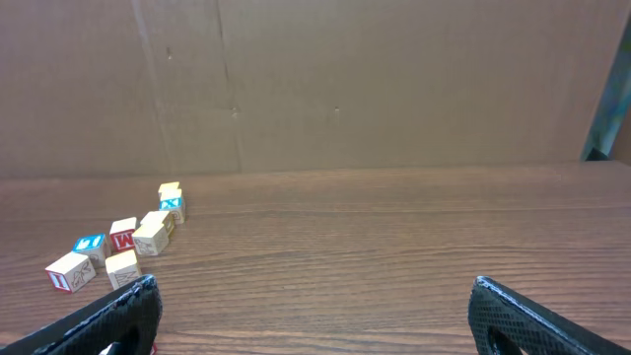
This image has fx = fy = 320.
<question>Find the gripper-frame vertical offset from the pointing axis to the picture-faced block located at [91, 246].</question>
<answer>down: 16.8 centimeters</answer>
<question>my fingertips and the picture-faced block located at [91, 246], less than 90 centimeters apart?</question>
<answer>yes</answer>
